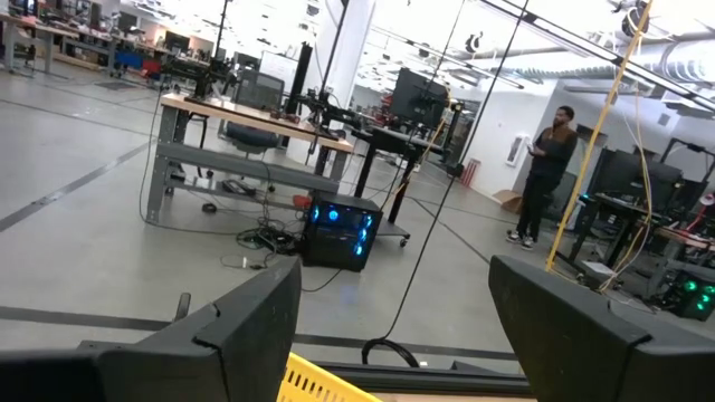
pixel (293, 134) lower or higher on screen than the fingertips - higher
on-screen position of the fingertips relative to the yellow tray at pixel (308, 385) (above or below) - above
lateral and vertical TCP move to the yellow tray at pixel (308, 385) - left 5.5 centimetres, down 19.8 centimetres
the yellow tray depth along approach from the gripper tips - 14.3 centimetres
